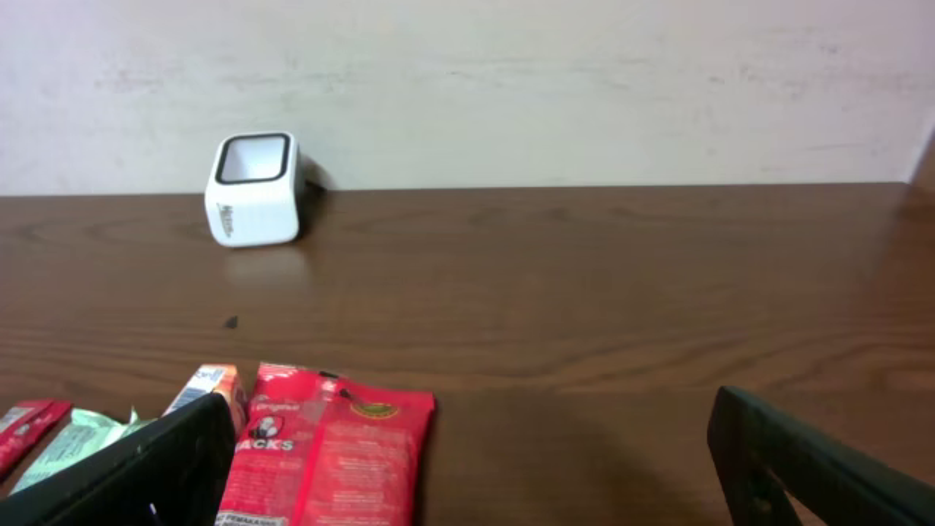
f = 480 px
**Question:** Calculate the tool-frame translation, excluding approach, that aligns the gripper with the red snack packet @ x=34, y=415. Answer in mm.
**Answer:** left by 273 millimetres / down by 142 millimetres

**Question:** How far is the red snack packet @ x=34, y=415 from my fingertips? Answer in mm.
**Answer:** 345 millimetres

